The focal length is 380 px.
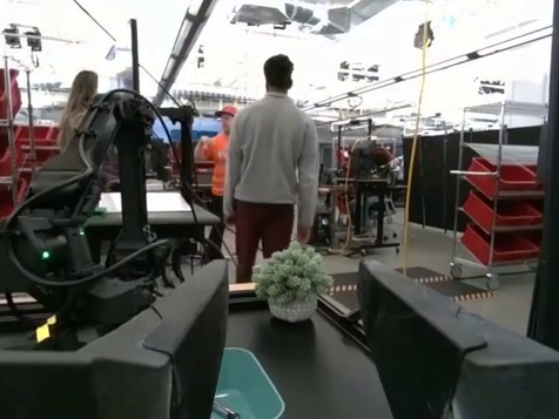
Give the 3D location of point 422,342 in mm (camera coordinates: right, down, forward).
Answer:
(26, 25, 72)

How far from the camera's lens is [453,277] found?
3629 mm

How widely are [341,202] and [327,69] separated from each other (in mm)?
1778

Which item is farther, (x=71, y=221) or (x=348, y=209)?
(x=348, y=209)

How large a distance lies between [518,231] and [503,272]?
40.4 cm

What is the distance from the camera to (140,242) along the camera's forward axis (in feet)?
2.320

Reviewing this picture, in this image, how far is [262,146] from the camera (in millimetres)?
2039

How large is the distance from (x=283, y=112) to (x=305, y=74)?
3.291 metres

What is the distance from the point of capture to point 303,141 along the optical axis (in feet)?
6.768

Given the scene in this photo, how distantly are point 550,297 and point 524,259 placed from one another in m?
2.910

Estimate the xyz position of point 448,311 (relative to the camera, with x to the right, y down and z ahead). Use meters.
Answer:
(0.032, 0.019, 0.074)

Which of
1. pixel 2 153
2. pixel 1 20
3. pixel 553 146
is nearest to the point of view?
pixel 553 146

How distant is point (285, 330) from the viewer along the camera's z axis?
69.3 cm

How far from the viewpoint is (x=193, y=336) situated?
0.222 ft

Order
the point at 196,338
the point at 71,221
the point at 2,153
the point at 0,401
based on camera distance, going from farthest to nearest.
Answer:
the point at 2,153 > the point at 71,221 > the point at 196,338 > the point at 0,401

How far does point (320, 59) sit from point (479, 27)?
184.5cm

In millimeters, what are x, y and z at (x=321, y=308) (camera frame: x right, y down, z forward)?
(84, 202, 786)

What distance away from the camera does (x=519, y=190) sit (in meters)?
3.492

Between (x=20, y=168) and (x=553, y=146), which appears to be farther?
(x=20, y=168)

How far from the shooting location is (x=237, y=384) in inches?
18.87

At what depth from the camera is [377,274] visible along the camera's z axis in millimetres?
93

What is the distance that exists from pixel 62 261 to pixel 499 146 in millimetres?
3915

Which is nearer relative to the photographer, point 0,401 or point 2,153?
point 0,401
